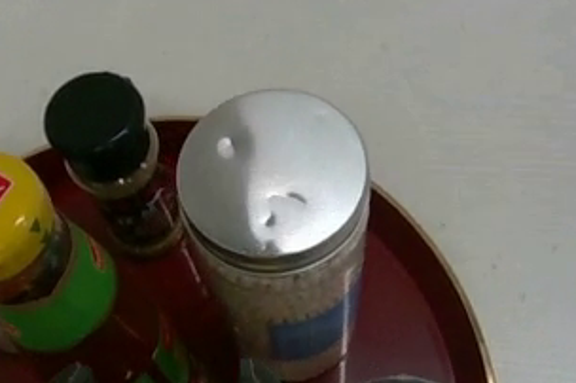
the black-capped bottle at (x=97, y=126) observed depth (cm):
29.1
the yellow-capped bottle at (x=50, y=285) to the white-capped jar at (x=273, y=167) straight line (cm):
7.4
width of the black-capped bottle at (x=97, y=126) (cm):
3.6
